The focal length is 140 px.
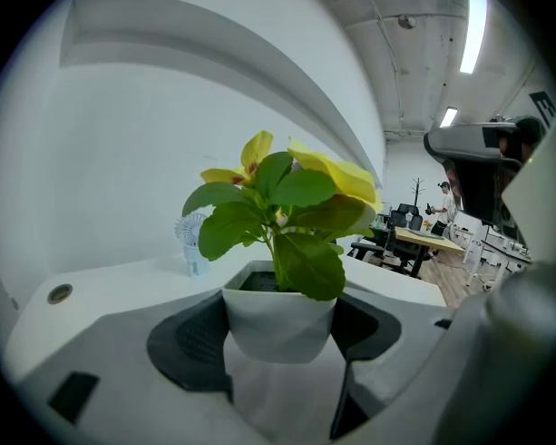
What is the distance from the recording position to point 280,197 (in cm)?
8.3

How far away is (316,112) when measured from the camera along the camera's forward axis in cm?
72.1

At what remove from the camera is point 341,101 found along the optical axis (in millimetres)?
675

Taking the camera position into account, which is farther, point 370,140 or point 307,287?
point 370,140

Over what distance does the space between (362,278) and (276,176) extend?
324mm

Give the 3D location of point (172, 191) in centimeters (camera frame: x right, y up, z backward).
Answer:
(-31.6, 9.5, -34.6)

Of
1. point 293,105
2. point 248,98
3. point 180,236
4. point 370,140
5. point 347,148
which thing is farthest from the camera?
point 370,140

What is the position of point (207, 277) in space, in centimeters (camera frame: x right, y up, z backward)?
(-14.6, -11.4, -25.3)

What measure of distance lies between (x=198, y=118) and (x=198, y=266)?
44.3cm

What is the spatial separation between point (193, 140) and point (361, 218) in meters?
0.490

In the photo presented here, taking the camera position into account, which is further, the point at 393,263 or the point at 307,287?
the point at 393,263

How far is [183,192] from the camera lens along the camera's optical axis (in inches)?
14.61

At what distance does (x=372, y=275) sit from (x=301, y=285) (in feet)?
1.080

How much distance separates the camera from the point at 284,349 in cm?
8.3

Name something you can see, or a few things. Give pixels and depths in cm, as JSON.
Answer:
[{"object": "small white pot", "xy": [279, 324], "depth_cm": 8.2}]

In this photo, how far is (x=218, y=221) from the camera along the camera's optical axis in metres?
0.088

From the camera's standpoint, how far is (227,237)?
86mm

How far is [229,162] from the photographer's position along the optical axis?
46.0cm
